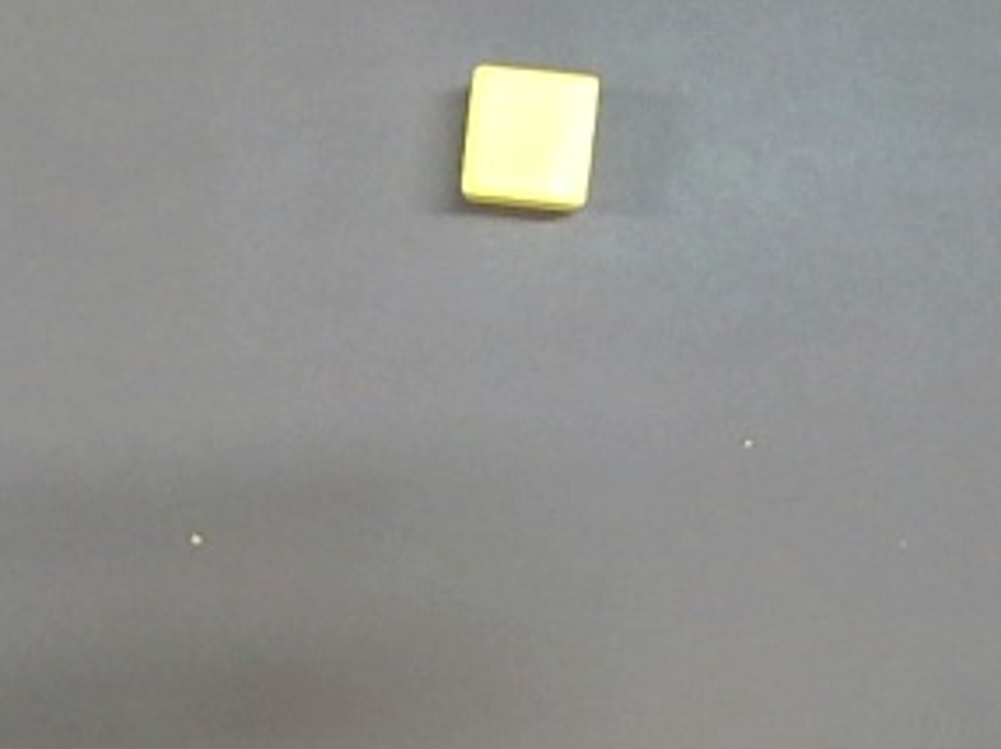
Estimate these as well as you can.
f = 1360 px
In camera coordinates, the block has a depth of 52.9 cm.
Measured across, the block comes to 4.9 cm.
